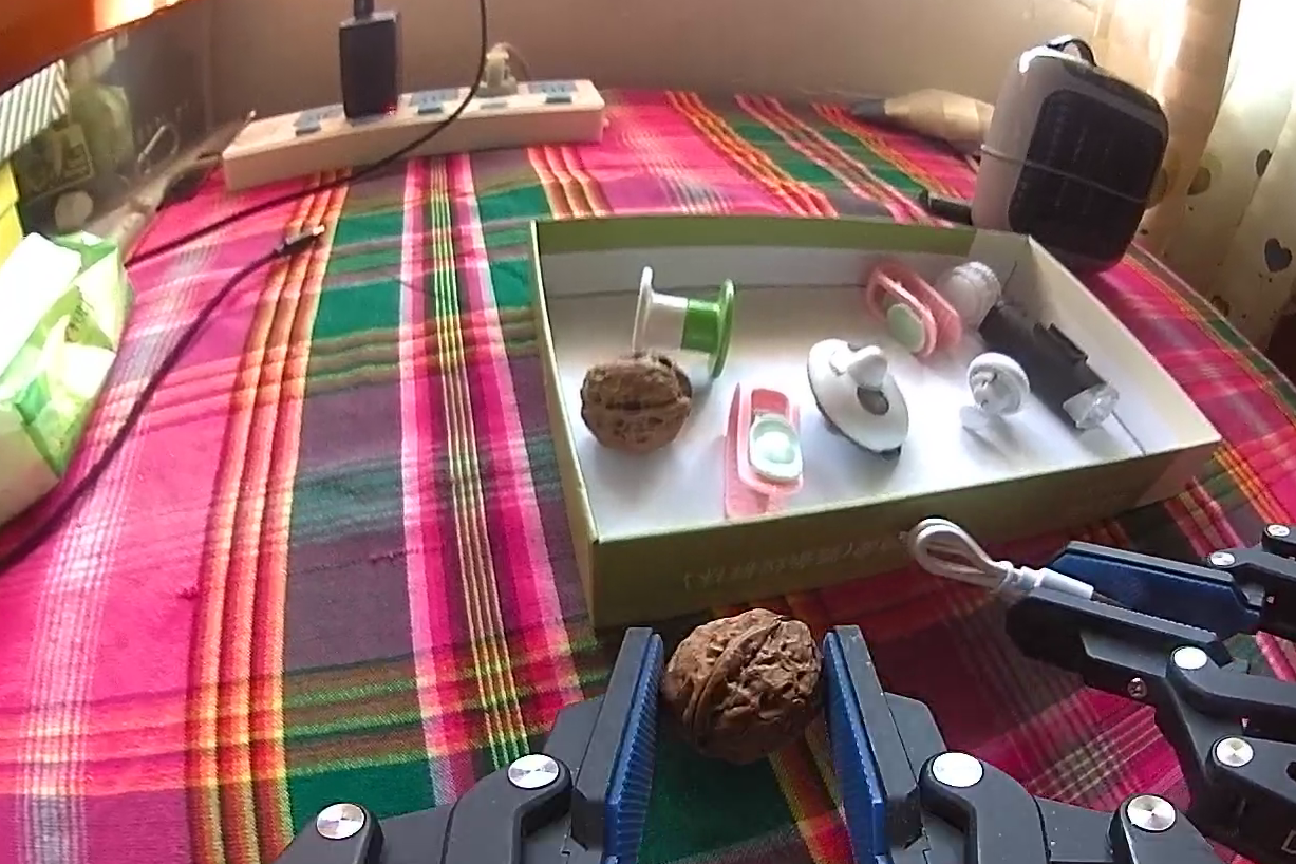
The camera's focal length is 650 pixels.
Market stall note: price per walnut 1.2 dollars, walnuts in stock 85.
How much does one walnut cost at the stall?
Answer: One walnut costs 1.2 dollars.
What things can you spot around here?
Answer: I can see walnuts, a shallow open box with small plastic items, a power strip, cables, a plaid cloth, a curtain and robot grippers.
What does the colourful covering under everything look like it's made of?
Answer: Woven fabric
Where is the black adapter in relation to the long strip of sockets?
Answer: The black adapter is plugged into the top of the power strip.
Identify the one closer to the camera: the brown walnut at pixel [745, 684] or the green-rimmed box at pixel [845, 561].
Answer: The brown walnut
